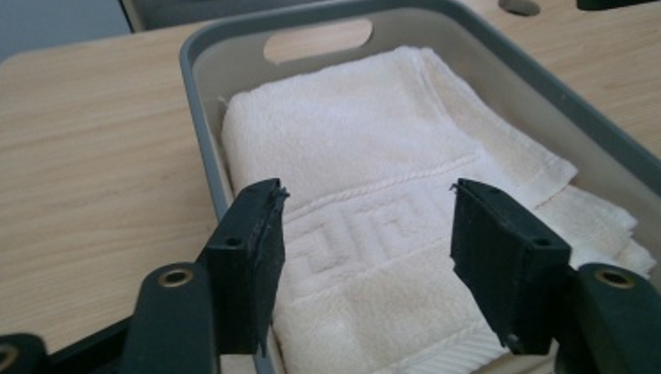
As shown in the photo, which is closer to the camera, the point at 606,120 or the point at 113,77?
the point at 606,120

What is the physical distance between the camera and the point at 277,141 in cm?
22.7

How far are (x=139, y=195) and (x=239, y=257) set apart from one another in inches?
9.01

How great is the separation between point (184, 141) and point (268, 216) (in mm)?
240

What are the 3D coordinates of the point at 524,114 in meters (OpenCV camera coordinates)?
(0.119, -0.044, 0.236)

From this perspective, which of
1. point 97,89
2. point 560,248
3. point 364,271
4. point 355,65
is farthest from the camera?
point 97,89

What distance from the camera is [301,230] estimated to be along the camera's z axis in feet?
0.637

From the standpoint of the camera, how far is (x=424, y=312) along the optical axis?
17.0 centimetres

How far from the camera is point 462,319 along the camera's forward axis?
16.9 cm

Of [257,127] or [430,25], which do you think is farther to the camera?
[430,25]

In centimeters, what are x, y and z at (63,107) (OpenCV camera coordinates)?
(-22.7, -6.7, 32.4)

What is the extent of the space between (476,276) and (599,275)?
27 mm

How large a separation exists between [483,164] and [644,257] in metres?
0.086

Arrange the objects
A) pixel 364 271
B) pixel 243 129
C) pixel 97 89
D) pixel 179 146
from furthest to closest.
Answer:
1. pixel 97 89
2. pixel 179 146
3. pixel 243 129
4. pixel 364 271

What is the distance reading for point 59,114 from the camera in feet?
1.042

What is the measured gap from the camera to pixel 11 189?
26.9 centimetres

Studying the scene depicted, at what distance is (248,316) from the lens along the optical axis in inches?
2.93

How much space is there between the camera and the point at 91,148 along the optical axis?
0.295 m

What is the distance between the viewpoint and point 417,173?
216 millimetres

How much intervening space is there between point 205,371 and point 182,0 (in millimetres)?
1847

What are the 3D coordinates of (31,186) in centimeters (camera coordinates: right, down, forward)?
(-21.2, -0.1, 27.1)

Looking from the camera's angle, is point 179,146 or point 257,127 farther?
point 179,146
